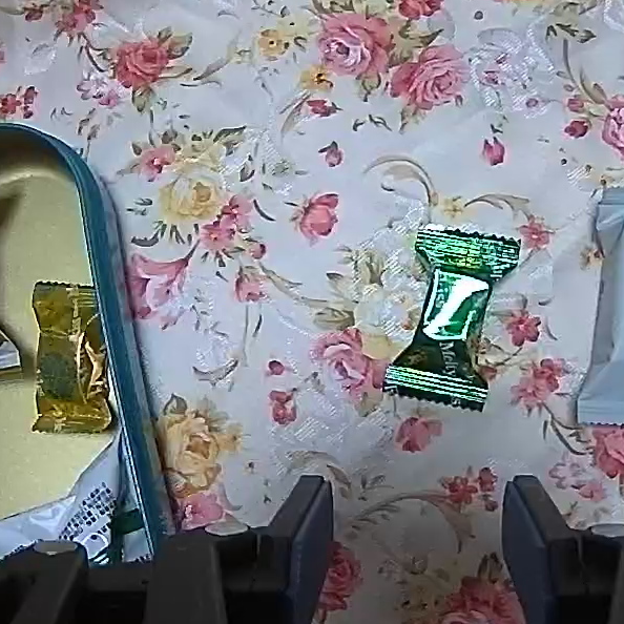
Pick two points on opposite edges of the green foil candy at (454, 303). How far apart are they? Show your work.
Real size ≈ 5.8 cm
Edges: (432, 402), (471, 231)
Apparent size = √((471 - 432)² + (402 - 231)²) = 175 px
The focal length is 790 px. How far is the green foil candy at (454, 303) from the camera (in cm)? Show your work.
Distance from the camera = focal length · real size / apparent size = 790 · 5.8 / 175 = 26.2 cm
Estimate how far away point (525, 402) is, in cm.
26.2
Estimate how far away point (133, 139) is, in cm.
27.3
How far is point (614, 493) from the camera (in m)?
0.256
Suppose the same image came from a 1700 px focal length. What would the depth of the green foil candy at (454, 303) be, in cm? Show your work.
Distance from the camera = focal length · real size / apparent size = 1700 · 5.8 / 175 = 56.3 cm
